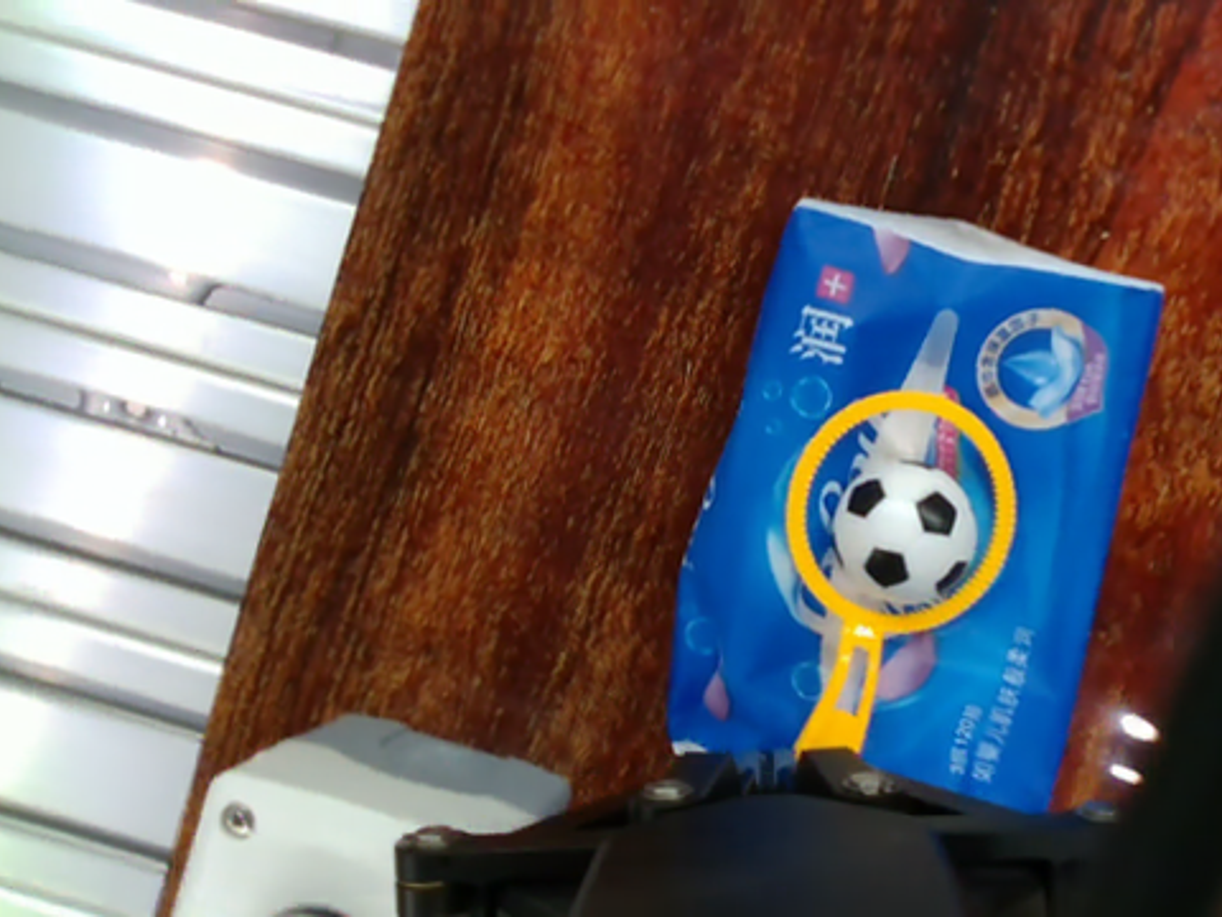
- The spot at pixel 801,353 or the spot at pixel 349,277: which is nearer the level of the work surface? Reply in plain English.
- Of the spot at pixel 801,353 and the spot at pixel 349,277, the spot at pixel 349,277 is lower.
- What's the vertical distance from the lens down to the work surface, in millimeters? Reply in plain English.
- The lens's height over the work surface is 328 mm.
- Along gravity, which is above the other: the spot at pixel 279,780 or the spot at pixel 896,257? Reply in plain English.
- The one that's higher is the spot at pixel 279,780.
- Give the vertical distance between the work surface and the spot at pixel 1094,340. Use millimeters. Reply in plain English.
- The spot at pixel 1094,340 is 40 mm above the work surface.
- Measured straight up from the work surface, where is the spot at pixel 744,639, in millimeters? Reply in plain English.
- Relative to the work surface, the height of the spot at pixel 744,639 is 44 mm.
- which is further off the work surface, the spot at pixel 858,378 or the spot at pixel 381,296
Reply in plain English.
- Of the spot at pixel 858,378 and the spot at pixel 381,296, the spot at pixel 858,378 is higher.
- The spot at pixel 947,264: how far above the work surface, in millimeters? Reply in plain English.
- Measured up from the work surface, the spot at pixel 947,264 is at 41 mm.
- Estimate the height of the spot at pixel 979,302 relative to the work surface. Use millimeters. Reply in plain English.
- The spot at pixel 979,302 is 39 mm above the work surface.
